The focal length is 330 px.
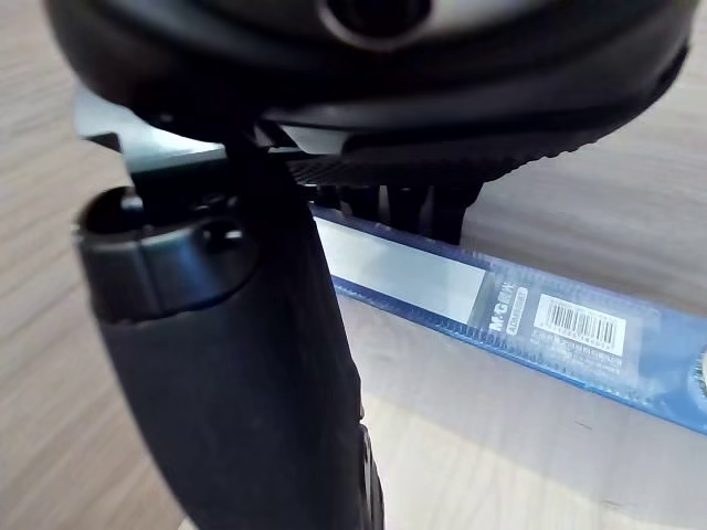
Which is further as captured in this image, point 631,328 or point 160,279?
point 631,328

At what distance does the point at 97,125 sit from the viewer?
0.048 metres

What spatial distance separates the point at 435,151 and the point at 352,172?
0.061 feet

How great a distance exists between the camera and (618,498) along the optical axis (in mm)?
187

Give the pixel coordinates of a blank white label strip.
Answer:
[398,271]

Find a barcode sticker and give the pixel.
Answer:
[581, 325]

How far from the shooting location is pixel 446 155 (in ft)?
0.197

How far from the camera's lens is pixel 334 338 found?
0.226 feet

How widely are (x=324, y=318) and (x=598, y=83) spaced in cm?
5.8

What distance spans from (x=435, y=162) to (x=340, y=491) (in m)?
0.068

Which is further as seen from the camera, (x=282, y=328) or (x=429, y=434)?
(x=429, y=434)

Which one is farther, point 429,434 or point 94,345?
point 429,434

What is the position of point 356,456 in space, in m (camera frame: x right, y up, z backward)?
(-0.001, -0.041, -0.074)

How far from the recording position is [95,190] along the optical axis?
0.388ft

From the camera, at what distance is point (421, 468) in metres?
0.210

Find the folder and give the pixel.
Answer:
[652,360]

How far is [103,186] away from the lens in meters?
0.120

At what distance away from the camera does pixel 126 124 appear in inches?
1.89

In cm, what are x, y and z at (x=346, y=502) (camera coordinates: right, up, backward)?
(-0.3, -4.8, -6.9)

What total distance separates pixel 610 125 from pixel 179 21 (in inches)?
2.59
